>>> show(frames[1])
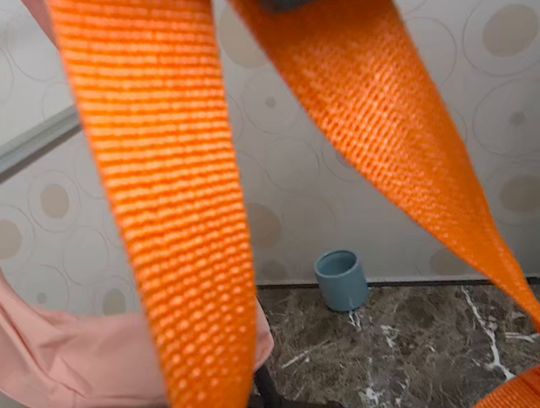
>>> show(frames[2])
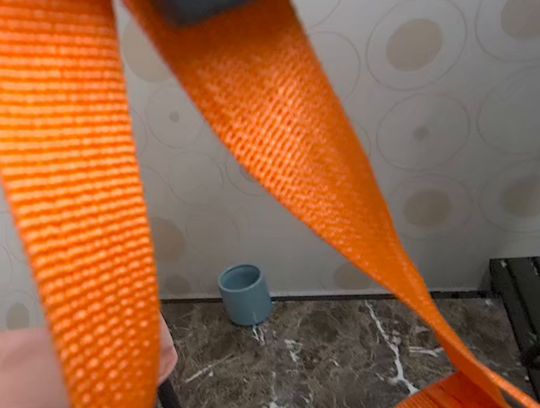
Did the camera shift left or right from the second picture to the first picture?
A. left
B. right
A
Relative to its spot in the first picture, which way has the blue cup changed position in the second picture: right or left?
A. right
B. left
B
